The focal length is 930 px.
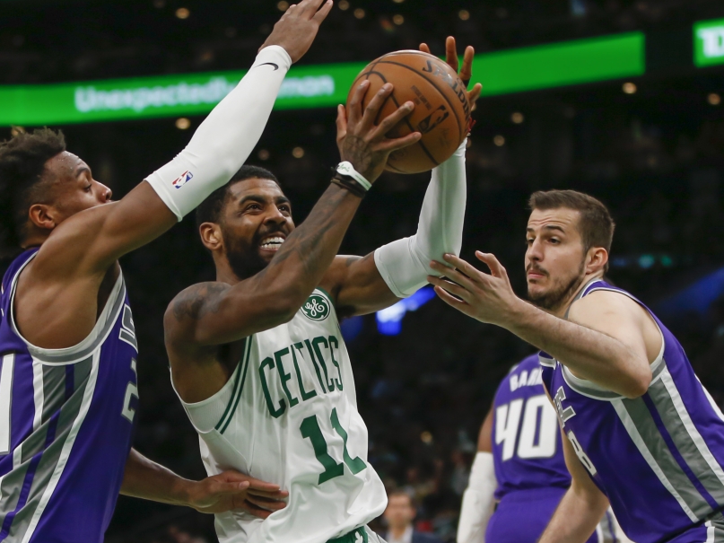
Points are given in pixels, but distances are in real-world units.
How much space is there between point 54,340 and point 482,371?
574 inches

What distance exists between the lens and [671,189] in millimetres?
18012

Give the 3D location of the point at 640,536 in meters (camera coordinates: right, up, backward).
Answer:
(1.03, -0.98, -3.48)

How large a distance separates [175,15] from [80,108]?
450 cm

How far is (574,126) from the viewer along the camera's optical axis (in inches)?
818

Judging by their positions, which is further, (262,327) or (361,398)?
(361,398)

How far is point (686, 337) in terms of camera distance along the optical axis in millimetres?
15761

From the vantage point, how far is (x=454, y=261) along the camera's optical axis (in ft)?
10.8

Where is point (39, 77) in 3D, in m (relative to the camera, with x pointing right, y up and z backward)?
(-6.29, 3.78, -18.06)

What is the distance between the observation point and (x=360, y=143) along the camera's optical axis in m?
3.02

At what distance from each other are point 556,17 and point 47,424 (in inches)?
640

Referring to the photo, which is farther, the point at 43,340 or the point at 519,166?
the point at 519,166

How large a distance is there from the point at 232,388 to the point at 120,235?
0.77 meters

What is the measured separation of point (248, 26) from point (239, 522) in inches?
767

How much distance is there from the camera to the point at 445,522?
11.3 metres

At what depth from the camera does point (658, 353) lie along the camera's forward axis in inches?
133

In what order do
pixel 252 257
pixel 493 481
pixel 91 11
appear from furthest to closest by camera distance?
1. pixel 91 11
2. pixel 493 481
3. pixel 252 257

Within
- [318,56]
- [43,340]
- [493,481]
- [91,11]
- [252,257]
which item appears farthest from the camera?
[91,11]

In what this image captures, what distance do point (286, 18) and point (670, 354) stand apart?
1838 millimetres

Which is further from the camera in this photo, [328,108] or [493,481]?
[328,108]

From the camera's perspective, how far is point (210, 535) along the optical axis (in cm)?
1388

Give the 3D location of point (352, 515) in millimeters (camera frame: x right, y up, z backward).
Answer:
(-34, -846, -3241)

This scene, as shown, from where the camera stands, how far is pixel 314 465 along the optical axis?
323 cm
